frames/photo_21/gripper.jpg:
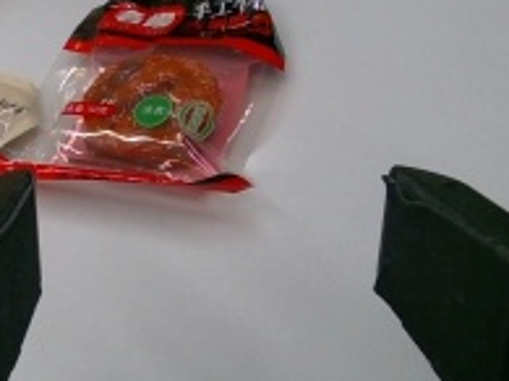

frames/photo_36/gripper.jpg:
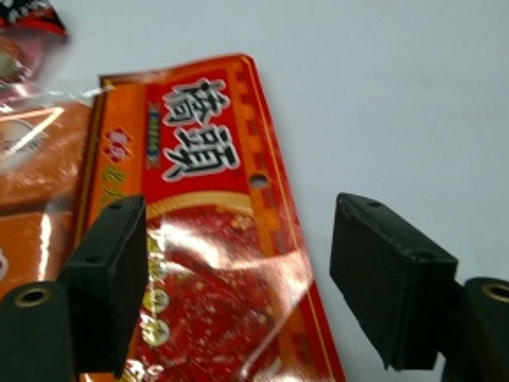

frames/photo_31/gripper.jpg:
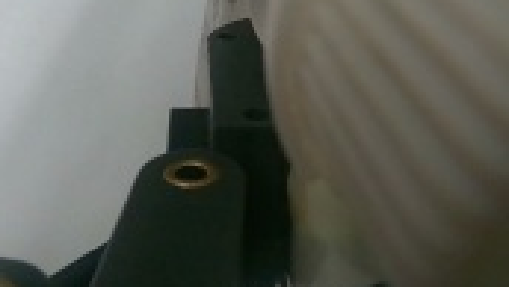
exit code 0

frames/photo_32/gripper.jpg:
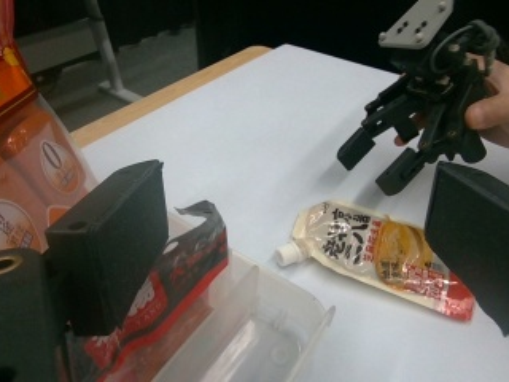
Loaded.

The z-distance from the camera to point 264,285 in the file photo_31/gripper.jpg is 85 millimetres.
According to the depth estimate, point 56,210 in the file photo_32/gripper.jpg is 214 millimetres from the camera.
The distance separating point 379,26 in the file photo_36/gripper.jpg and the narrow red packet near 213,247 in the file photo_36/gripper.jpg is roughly 190 millimetres.
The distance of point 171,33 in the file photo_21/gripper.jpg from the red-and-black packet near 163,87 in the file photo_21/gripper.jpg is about 51 millimetres.
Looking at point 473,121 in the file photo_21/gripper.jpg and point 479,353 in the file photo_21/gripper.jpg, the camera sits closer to point 479,353 in the file photo_21/gripper.jpg.
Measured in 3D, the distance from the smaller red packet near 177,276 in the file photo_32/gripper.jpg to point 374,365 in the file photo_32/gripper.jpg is 167 millimetres.
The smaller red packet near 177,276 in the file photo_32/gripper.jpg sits 172 millimetres from the camera.
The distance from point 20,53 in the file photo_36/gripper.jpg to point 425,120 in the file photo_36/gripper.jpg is 251 millimetres.
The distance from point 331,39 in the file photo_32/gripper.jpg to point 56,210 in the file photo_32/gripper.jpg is 1258 millimetres.
